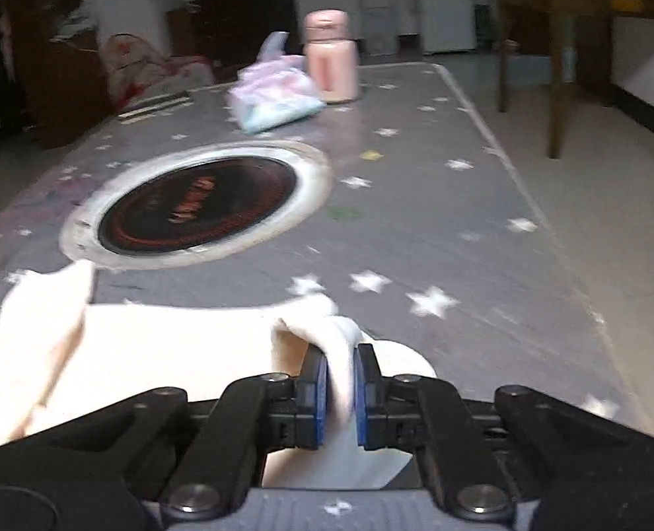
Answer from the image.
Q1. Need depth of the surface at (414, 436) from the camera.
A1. Approx. 9.2 centimeters

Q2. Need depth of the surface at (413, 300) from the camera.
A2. Approx. 29.7 centimeters

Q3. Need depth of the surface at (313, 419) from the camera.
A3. Approx. 9.5 centimeters

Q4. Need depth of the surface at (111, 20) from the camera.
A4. Approx. 352.4 centimeters

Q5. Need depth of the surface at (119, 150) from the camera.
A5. Approx. 64.0 centimeters

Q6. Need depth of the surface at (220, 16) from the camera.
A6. Approx. 426.4 centimeters

